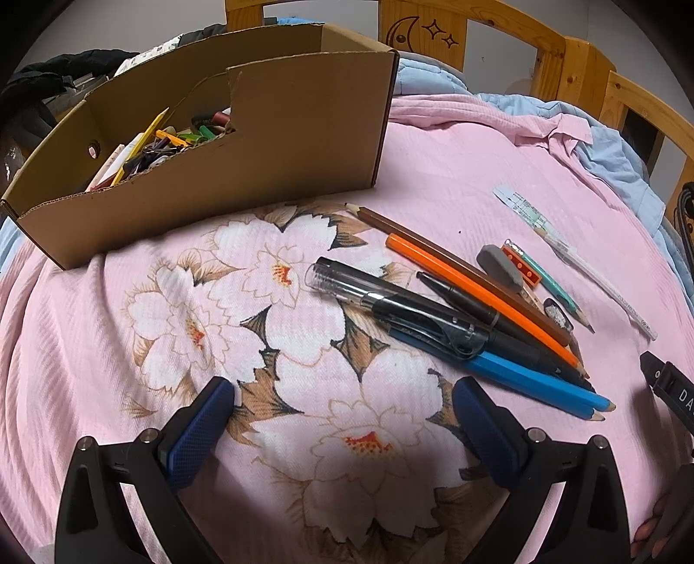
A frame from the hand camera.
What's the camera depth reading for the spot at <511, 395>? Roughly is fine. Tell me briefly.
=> It's 10 centimetres away.
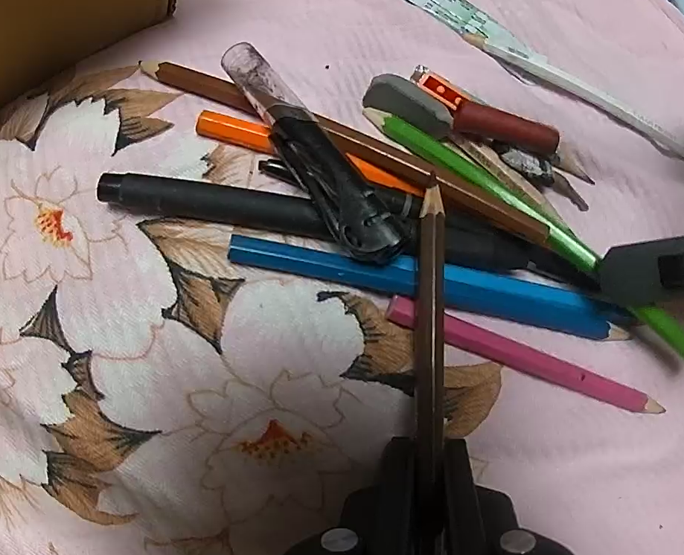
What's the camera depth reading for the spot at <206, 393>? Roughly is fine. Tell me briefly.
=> It's 11 centimetres away.
